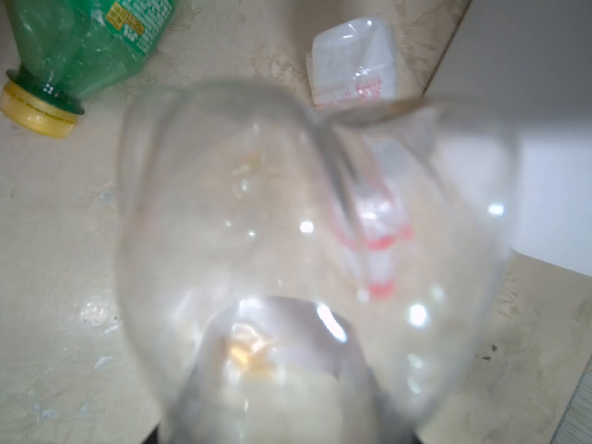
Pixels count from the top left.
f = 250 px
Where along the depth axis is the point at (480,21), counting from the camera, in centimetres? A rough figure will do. ~21 cm
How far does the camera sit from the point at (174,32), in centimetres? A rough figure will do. ~15 cm
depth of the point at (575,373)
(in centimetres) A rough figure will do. ~52 cm
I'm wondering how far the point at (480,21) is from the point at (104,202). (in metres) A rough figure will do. ~0.32 m
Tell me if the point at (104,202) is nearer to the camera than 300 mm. Yes
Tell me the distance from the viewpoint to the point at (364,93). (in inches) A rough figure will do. ~6 in
